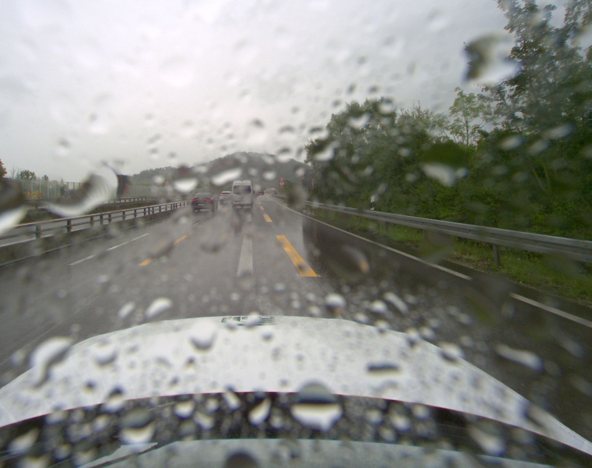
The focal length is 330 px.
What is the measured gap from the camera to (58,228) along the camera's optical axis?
27.4ft

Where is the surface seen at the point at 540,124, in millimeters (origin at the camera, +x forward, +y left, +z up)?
(10667, -7074, 3239)

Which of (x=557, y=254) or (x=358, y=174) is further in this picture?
(x=358, y=174)

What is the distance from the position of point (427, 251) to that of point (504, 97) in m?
6.35

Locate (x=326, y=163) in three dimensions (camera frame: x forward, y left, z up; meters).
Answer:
(35.98, -3.11, 7.61)

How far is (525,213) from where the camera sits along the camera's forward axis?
36.8 ft

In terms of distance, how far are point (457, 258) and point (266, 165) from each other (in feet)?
153

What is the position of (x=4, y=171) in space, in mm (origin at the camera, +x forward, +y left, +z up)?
(44564, 45282, 9217)

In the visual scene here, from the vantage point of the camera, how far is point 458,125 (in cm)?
1530

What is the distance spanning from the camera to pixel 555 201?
9.92 metres

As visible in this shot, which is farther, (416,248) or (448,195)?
(448,195)

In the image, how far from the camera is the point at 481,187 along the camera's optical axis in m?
12.9

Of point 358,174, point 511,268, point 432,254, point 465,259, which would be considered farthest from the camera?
point 358,174

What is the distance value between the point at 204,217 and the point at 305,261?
1840 cm

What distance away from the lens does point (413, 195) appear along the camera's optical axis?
17.4 meters

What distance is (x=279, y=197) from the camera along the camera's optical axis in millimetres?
63100

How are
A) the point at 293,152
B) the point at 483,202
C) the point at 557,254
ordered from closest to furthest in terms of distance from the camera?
the point at 557,254
the point at 483,202
the point at 293,152

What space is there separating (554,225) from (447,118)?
312 inches

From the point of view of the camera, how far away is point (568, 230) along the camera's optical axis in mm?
10006

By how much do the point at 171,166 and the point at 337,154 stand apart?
2877 centimetres

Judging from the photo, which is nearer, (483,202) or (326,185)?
(483,202)

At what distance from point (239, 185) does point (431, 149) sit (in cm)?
1598

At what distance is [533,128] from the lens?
10.7 metres
